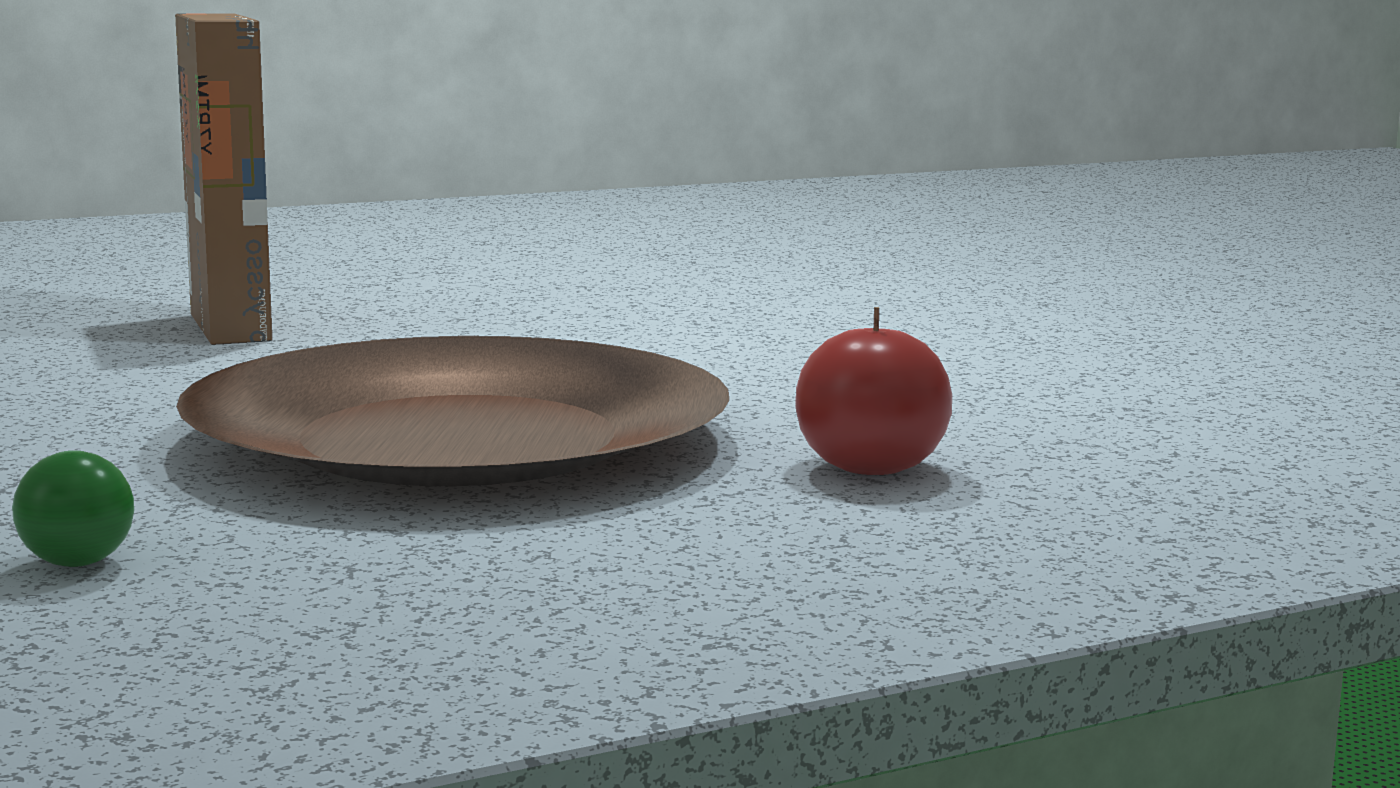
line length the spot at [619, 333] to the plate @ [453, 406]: 211 mm.
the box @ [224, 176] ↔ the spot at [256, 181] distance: 18 mm.
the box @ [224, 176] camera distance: 1050 mm.
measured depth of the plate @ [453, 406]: 922 mm.
